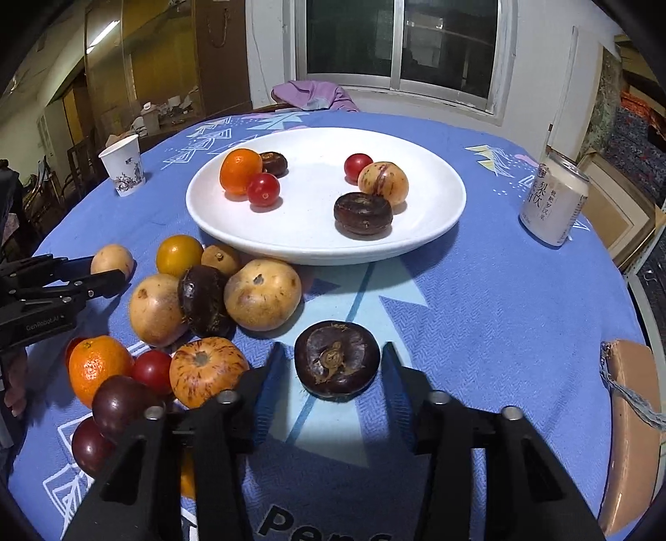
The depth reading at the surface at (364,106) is 111.3 cm.
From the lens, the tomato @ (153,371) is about 10.3 cm away.
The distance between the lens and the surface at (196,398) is 9.5 cm.
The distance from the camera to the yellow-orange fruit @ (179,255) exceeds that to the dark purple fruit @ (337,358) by 3.7 cm.
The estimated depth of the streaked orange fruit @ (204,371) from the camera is 9.9 cm.
